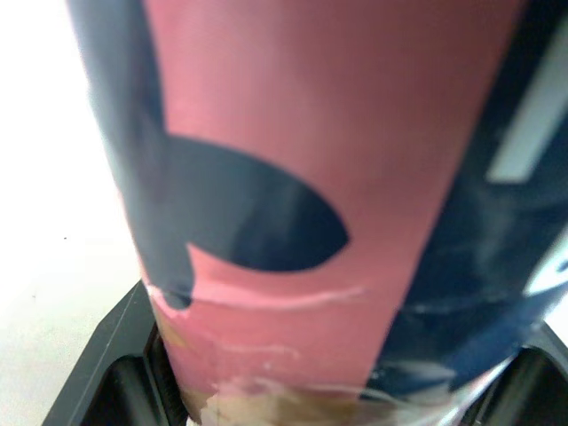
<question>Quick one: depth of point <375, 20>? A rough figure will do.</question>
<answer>4 cm.</answer>
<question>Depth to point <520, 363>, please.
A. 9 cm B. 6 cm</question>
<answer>B</answer>
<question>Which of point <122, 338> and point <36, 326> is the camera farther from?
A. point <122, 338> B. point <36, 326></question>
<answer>B</answer>
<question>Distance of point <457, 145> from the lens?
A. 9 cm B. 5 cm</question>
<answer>B</answer>
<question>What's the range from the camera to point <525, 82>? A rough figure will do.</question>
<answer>4 cm.</answer>
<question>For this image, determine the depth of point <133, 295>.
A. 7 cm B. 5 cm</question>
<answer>A</answer>
